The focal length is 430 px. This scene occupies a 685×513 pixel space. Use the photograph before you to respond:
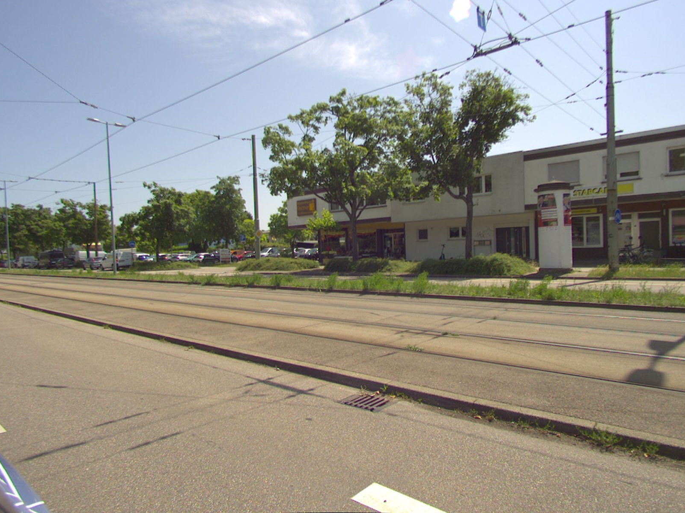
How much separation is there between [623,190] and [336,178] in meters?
16.2

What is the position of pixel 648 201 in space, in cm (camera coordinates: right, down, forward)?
(1743, -302, 2445)

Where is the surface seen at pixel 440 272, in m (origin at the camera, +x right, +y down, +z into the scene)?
(5.14, 0.80, 22.36)

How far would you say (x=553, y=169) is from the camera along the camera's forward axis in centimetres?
2589

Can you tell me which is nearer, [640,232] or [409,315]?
[409,315]

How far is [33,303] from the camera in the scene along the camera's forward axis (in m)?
14.7

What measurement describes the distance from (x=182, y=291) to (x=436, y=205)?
63.5ft

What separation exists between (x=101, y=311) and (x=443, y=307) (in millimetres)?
9502

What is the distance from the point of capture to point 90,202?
5948 centimetres

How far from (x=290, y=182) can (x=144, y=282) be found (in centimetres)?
1049

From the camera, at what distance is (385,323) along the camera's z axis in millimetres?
8477

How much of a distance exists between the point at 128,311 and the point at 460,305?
8875mm

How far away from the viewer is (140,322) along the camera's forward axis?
32.2ft

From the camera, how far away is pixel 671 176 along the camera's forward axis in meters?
22.2

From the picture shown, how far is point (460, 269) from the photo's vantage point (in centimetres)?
2173

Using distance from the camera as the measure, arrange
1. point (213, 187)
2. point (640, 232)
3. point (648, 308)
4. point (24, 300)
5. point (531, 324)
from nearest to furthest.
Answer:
point (531, 324) → point (648, 308) → point (24, 300) → point (640, 232) → point (213, 187)

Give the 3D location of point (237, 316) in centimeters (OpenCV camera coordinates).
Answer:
(-250, 140, 1018)

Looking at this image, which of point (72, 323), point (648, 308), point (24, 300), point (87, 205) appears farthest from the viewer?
point (87, 205)

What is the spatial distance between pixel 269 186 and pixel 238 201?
1988 cm

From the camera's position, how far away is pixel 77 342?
8011 mm

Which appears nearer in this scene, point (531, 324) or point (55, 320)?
point (531, 324)

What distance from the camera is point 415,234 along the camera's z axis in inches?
1350

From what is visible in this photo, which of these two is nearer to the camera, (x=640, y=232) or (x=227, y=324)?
(x=227, y=324)
